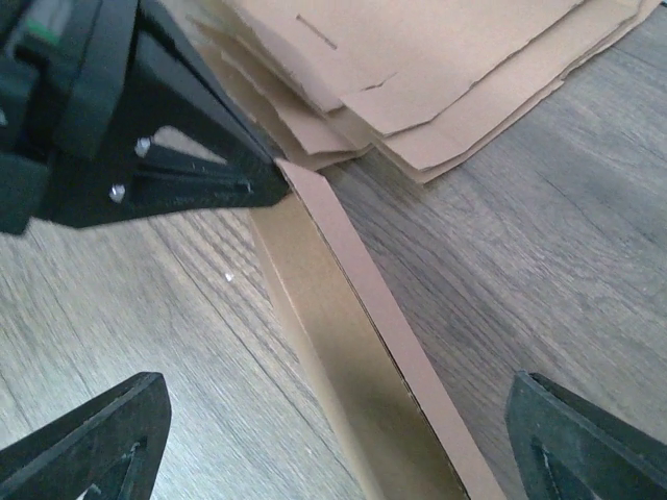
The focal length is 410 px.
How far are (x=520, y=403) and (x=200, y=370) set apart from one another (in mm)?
230

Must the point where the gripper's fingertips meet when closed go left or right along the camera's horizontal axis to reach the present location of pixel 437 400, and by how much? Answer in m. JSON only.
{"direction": "right", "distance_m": 0.035}

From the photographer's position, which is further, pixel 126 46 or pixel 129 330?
pixel 129 330

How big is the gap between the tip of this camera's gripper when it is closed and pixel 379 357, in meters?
0.044

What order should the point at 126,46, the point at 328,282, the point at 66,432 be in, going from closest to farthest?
the point at 66,432 → the point at 126,46 → the point at 328,282

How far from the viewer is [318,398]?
251mm

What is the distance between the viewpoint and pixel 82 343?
285 mm

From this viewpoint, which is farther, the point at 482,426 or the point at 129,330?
the point at 129,330

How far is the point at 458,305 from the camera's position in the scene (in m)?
0.291

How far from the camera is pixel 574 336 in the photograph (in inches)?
11.07

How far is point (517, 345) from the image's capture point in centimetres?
28.0

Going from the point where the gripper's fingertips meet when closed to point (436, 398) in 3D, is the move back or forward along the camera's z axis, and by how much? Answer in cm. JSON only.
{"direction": "forward", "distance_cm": 4.3}

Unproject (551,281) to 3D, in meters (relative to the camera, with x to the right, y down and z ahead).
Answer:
(0.162, 0.023, 0.297)

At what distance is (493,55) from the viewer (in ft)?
1.221

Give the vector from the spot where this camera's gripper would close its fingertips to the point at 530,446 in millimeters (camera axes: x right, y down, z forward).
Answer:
(43, 9, -6)

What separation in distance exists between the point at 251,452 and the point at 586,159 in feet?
1.131

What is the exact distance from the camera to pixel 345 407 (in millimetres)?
141

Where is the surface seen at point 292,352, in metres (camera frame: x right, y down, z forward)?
(-0.027, 0.071, 0.281)

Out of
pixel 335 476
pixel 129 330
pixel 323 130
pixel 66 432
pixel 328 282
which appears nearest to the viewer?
pixel 66 432

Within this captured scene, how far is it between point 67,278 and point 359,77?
294 millimetres

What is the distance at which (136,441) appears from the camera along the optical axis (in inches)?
3.35

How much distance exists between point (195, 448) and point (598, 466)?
9.77 inches

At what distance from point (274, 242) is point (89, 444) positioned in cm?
10.5

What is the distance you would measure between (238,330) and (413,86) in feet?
0.843

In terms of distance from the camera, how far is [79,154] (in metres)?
0.093

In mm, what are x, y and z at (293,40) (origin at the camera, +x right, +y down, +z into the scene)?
(-36, -200, 385)

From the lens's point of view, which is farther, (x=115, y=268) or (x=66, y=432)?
(x=115, y=268)
